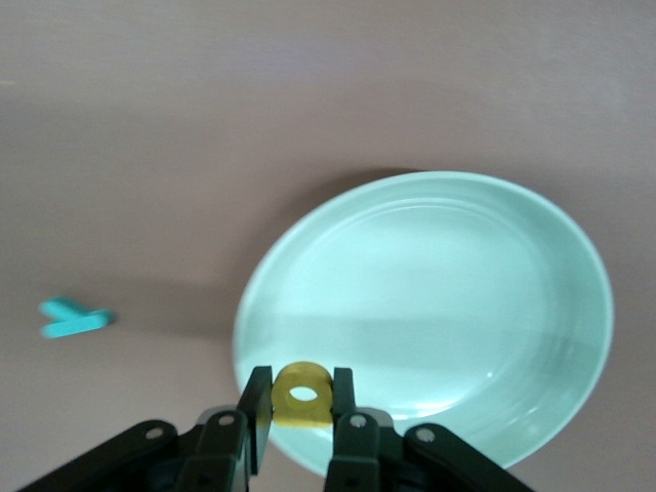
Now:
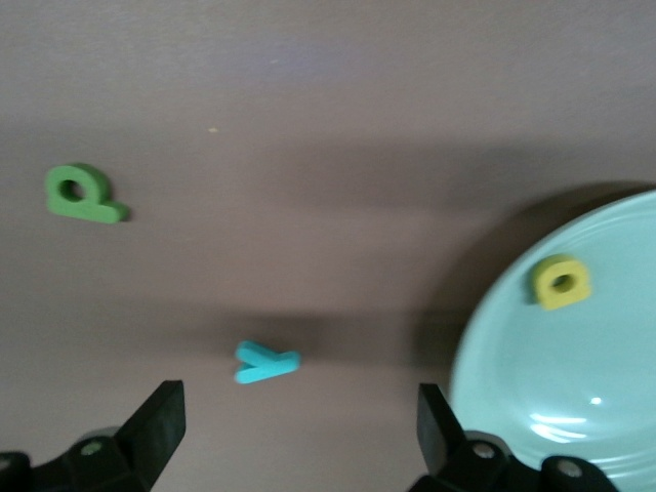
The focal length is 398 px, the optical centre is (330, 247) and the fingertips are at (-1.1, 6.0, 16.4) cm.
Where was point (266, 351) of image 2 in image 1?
[76, 307]
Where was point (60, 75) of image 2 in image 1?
out of view
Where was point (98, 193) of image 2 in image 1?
out of view
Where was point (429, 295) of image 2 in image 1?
[235, 265]
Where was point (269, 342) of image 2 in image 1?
[80, 300]
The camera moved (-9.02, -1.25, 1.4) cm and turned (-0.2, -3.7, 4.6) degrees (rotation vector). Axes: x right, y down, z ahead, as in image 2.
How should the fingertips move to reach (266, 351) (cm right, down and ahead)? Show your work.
Match in image 1: (76, 307)
Lens distortion: small
Without the rotation = (76, 307) rotated by (0.2, 3.7, -4.6) degrees = (116, 322)
Disparity in x = 116 - 266 = -150 px
Pixels from centre = 116 - 330 = -214 px
Depth = (focal length × move right - pixels from centre × move ahead) / disparity = (398 × (-9.02) - (-214) × 1.4) / (-150) = (-3589.96 - (-299.6)) / (-150) = -3290.36 / (-150) = 21.9 cm
Right of the camera = (x - centre x) × depth / focal length = (266 - 330) × 21.9 / 398 = -3.5 cm
Down from the camera = (y - centre y) × depth / focal length = (351 - 247) × 21.9 / 398 = 5.7 cm
From the fingertips = (right, down, depth) - fingertips = (-3.5, 5.7, 21.9) - (-1.1, 6.0, 16.4) = (-2.4, -0.3, 5.5) cm
Between the fingers? no
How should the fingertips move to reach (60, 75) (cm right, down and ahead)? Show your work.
Match in image 1: out of view, so can't triangulate
Estimated depth ≈ 16.9 cm
Right of the camera ≈ -11.6 cm
Down from the camera ≈ -7.4 cm
From the fingertips = (right, down, depth) - fingertips = (-11.6, -7.4, 16.9) - (-1.1, 6.0, 16.4) = (-10.5, -13.4, 0.5) cm
Between the fingers? no
